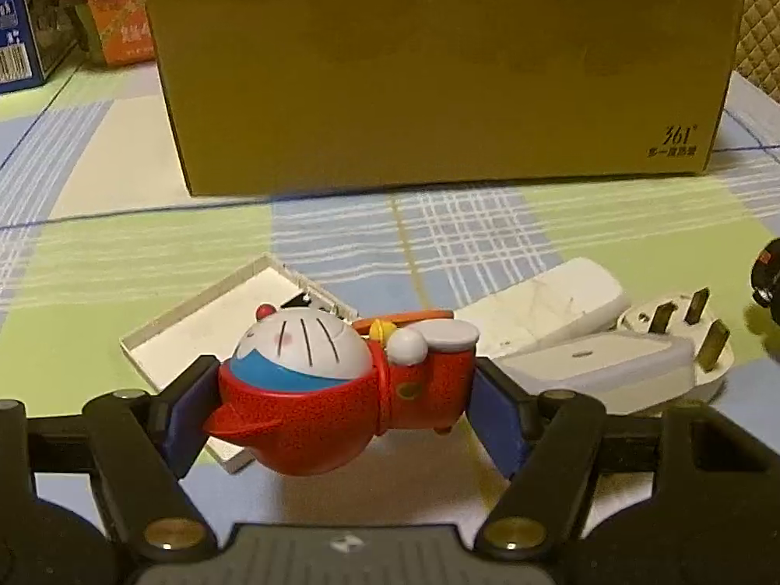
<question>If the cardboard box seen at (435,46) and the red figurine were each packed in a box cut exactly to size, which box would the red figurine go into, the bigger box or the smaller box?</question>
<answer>The smaller box.</answer>
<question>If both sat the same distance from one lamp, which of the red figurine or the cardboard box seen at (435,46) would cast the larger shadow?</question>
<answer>The cardboard box.</answer>
